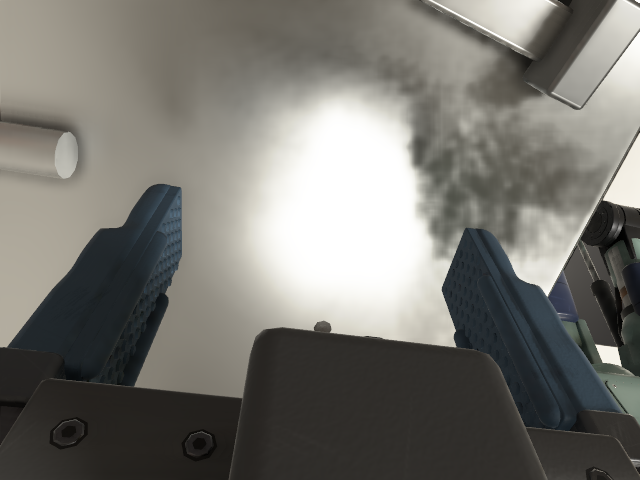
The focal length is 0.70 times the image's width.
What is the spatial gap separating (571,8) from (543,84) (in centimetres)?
2.9

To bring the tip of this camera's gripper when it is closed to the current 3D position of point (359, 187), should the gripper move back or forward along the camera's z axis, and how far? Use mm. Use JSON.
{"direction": "forward", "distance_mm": 51}

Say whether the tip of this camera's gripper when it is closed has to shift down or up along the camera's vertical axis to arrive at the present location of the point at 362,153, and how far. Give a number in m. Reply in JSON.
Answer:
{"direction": "up", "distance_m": 0.039}

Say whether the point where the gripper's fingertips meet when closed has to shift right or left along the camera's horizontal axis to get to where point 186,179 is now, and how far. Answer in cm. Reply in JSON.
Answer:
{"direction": "left", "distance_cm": 6.2}

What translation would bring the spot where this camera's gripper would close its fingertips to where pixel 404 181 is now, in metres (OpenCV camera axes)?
(0.038, -0.027, 0.049)

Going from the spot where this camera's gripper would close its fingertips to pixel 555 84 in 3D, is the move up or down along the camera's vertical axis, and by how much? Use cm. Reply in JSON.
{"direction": "up", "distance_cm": 5.5}

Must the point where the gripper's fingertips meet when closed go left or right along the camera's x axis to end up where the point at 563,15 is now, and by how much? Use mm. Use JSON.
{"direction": "right", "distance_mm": 88}

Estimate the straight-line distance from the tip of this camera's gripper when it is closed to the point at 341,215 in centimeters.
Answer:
6.1

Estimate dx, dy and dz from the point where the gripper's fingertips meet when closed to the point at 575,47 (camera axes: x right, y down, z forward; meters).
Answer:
(0.087, -0.066, -0.004)

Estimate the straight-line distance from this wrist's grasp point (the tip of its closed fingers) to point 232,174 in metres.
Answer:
0.070

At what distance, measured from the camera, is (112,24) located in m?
0.175

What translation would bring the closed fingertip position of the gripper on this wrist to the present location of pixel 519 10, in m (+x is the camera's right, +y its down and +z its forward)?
(0.072, -0.083, 0.005)

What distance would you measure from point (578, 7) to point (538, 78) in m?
0.026

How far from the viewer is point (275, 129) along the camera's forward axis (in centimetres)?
19.6

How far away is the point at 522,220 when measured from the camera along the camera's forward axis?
0.217 meters

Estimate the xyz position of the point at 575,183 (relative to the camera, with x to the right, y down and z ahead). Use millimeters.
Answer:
(116, -26, 207)

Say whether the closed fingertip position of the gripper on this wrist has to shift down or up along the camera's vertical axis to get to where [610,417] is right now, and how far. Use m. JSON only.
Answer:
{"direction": "down", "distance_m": 0.035}

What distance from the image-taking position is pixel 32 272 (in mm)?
238

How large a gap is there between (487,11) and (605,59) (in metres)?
0.043

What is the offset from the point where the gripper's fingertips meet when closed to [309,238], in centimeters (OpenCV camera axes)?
(-0.5, -0.1, 6.6)
